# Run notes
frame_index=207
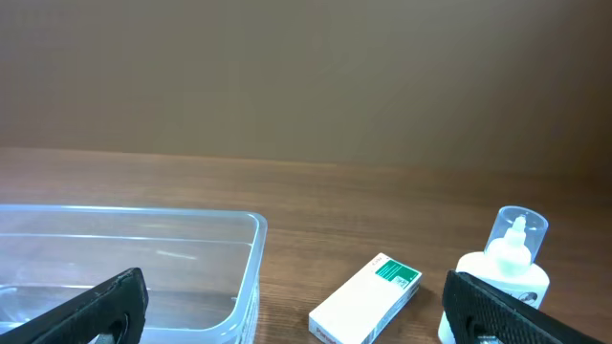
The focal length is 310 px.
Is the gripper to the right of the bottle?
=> No.
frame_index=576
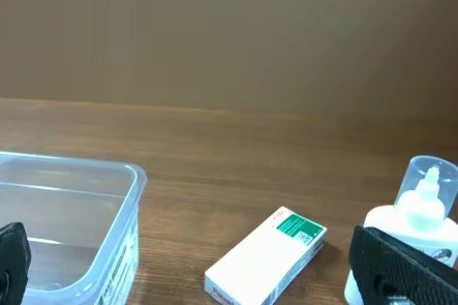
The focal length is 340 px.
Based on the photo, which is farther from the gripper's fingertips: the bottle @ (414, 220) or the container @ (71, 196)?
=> The container.
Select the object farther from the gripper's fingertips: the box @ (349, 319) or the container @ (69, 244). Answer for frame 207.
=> The container.
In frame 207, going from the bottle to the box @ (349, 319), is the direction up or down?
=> Down.
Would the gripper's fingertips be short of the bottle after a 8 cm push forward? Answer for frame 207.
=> Yes.
